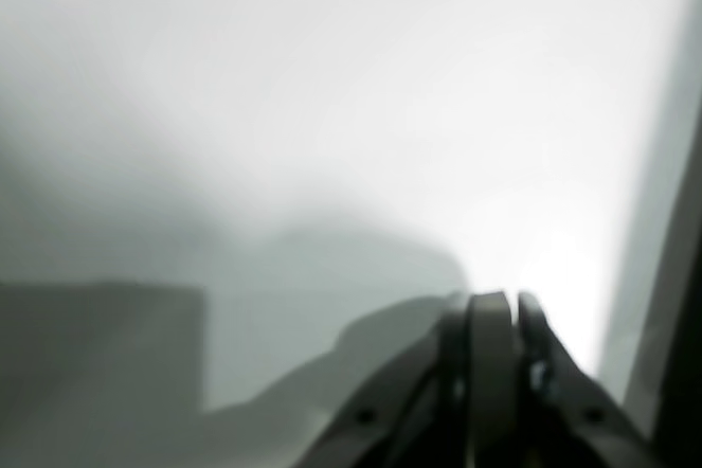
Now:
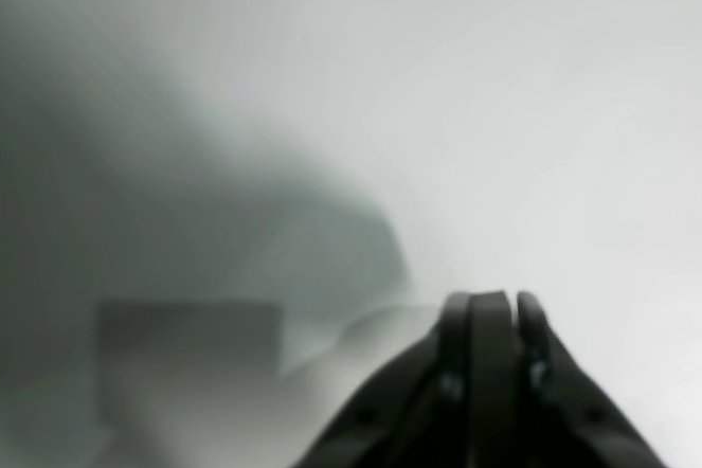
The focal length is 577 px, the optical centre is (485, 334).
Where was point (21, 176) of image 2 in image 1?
out of view
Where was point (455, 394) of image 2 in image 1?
on the gripper
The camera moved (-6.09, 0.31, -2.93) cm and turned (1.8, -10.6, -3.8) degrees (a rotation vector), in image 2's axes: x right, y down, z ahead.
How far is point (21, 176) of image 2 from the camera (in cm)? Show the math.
Match in image 1: out of view, so can't triangulate
Depth by eye ≈ 15.1 cm
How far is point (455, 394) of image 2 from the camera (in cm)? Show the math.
Match in image 1: it moves with the camera, so can't triangulate
Depth by eye ≈ 9.2 cm
